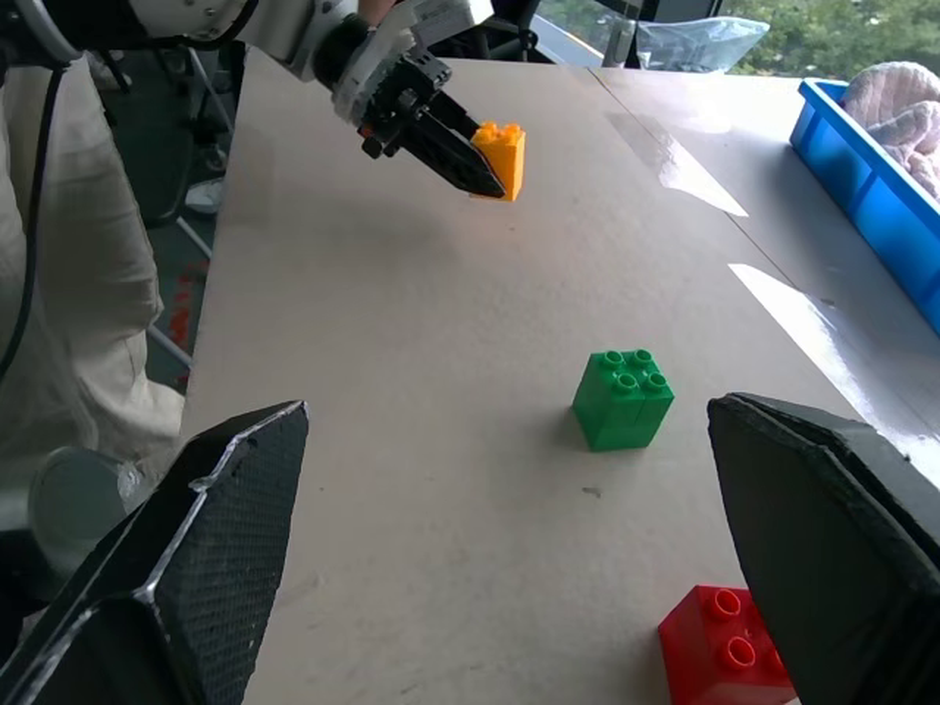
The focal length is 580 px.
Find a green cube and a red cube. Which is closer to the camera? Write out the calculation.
Green cube: at (624, 395), depth ≈ 25.0 cm
Red cube: at (720, 654), depth ≈ 17.5 cm
Comparison: 17.5 < 25.0
Closer: red cube
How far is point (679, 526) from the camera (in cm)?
24.5
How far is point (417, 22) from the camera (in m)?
0.325
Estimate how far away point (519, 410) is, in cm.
28.3
